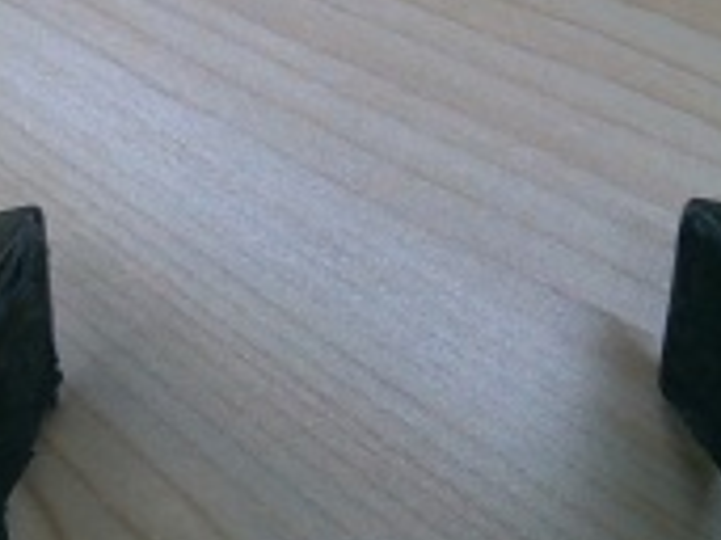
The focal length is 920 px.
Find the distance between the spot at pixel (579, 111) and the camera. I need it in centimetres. 12.9 centimeters.
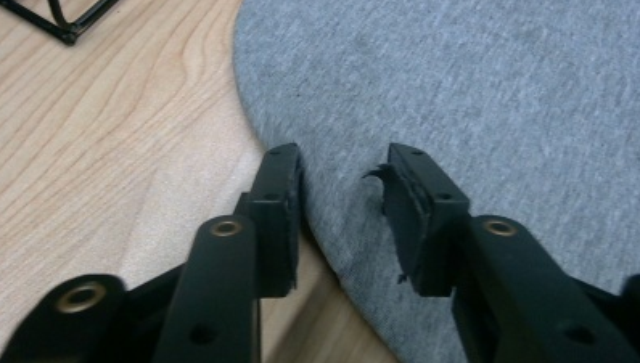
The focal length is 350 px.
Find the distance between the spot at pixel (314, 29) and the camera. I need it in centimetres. 13.1 centimeters.
